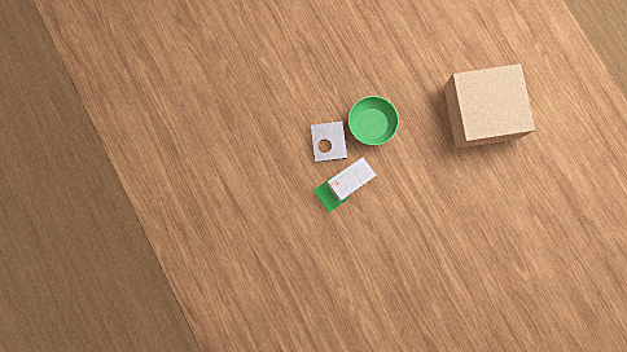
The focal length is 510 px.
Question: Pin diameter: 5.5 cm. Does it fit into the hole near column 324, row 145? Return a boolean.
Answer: false

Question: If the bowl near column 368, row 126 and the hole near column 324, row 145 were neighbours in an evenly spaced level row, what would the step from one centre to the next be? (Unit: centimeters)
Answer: 9.6

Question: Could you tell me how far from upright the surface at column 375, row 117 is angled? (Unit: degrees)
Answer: 89

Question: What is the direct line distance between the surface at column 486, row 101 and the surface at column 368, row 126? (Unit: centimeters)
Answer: 20.7

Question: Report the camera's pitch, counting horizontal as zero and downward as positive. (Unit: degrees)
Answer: 83

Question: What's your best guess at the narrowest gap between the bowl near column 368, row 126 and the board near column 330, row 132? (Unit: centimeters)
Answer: 1.3

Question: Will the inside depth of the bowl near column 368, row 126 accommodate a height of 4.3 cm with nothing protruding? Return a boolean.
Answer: false

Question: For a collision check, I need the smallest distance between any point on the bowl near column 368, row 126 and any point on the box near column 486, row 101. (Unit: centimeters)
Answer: 9.6

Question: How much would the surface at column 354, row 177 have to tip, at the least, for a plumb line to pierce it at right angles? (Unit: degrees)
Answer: 9

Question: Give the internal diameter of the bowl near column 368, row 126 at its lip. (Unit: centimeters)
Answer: 8.5

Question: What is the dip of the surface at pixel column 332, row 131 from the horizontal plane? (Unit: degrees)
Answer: 0

